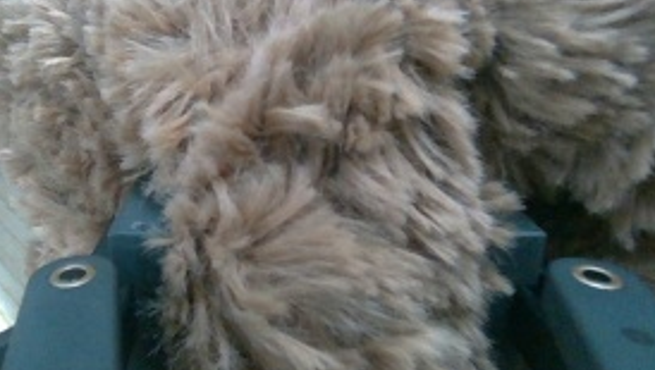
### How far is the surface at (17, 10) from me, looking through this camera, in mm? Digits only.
102

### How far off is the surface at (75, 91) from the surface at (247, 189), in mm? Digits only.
43

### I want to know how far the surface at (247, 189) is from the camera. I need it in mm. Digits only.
73

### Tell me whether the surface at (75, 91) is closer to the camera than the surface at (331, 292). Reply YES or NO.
NO.

